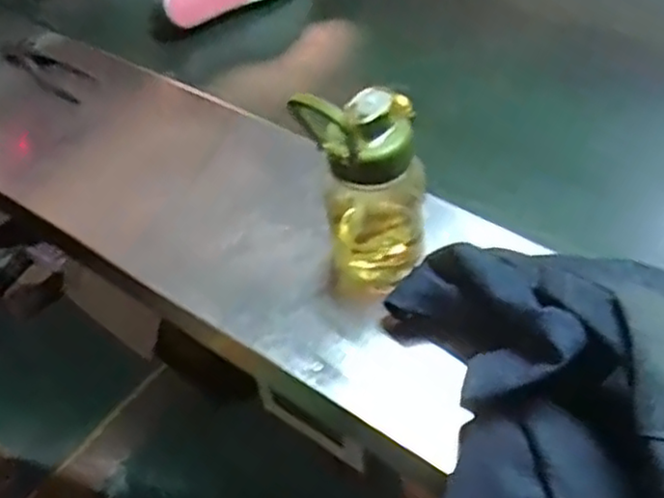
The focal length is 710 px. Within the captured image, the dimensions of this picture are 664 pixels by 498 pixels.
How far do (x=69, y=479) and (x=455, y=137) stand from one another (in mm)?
941

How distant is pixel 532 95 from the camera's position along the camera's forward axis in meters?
0.876

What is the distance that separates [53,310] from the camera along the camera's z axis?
5.326ft

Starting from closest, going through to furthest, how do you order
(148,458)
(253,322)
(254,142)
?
1. (253,322)
2. (254,142)
3. (148,458)

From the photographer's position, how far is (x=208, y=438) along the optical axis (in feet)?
4.354

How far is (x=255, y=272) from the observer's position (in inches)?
26.98

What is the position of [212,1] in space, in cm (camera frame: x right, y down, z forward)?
(-16.8, -35.1, 101.0)

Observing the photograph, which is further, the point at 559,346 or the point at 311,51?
the point at 311,51

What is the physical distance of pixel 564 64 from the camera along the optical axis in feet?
2.898

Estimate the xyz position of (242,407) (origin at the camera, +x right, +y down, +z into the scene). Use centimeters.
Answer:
(-16.8, 30.0, 134.6)

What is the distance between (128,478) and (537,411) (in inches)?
38.67

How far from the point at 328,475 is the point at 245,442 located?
0.195m

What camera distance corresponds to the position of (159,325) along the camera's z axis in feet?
4.202

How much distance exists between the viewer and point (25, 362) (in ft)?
5.266

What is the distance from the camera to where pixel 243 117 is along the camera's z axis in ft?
2.641

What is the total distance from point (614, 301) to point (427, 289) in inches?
5.97

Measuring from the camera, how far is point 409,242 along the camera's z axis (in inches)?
25.44

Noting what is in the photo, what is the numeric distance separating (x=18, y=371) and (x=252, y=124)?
3.548ft

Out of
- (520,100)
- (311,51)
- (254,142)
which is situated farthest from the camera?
(311,51)

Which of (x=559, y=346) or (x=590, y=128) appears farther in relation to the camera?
(x=590, y=128)

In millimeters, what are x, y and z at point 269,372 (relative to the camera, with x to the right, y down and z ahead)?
(-100, 198, 1142)

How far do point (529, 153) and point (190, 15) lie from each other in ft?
1.663

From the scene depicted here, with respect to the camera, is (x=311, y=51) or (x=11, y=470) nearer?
(x=311, y=51)
